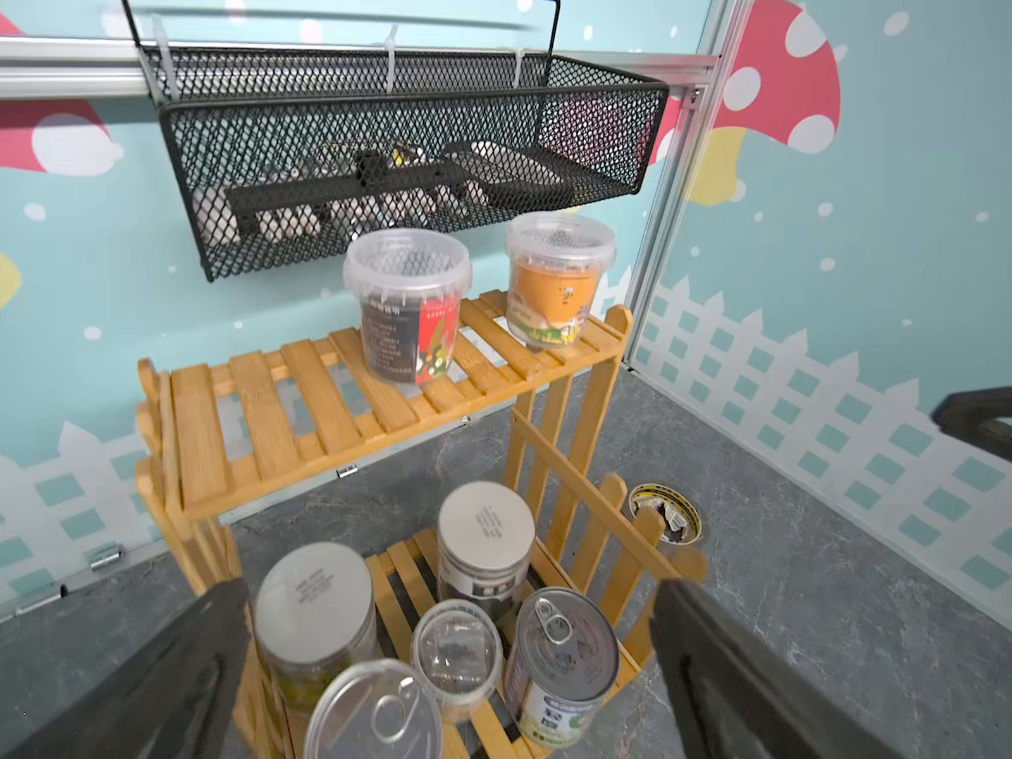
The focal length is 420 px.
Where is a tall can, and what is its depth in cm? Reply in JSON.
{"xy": [563, 662], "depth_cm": 30.1}
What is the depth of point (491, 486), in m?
0.397
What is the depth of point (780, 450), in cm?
65.4
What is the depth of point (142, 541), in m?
0.484
